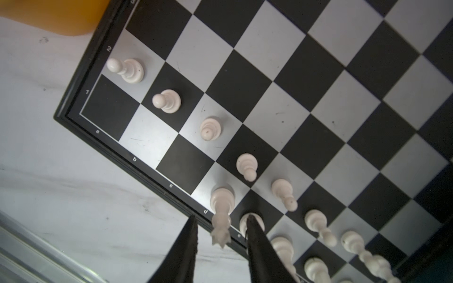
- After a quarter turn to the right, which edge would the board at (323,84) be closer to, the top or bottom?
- bottom
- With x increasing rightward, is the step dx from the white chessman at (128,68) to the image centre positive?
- yes
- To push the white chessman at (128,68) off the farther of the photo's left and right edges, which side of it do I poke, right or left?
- left
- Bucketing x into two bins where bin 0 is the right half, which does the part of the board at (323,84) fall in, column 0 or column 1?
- column 0
